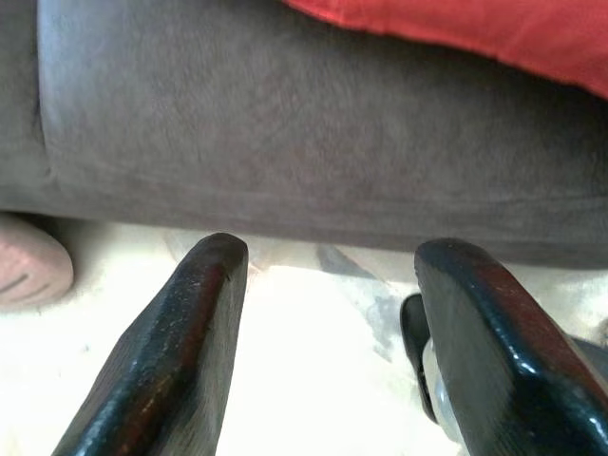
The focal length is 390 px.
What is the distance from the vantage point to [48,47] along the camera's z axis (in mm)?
312

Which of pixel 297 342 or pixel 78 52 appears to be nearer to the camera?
pixel 78 52

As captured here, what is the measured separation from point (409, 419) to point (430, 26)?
1.823 ft

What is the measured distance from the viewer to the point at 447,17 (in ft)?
0.62

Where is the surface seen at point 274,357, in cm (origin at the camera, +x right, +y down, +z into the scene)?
(-5.4, 22.3, 64.4)

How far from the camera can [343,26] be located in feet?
0.76

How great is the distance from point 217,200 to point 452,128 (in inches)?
7.71

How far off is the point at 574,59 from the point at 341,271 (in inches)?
19.59

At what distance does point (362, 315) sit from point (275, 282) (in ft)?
0.52

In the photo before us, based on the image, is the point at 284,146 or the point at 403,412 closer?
the point at 284,146

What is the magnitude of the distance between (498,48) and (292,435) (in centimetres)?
60.7

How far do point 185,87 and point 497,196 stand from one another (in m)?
0.23

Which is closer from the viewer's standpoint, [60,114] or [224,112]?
[224,112]

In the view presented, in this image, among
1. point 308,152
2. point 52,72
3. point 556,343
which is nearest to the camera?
point 556,343

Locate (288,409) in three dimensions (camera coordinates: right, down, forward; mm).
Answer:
(-29, 300, 620)

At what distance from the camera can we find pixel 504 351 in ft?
0.20

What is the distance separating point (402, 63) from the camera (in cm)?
22.6

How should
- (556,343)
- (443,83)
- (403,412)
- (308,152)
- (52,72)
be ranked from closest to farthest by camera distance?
1. (556,343)
2. (443,83)
3. (308,152)
4. (52,72)
5. (403,412)

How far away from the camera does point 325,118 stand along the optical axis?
252mm

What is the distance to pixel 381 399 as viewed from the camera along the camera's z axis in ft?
1.95

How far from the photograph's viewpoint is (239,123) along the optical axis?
272 millimetres

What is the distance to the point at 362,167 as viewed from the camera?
26.3 centimetres

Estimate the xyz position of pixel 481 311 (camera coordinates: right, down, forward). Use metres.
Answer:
(0.031, 0.015, 0.067)
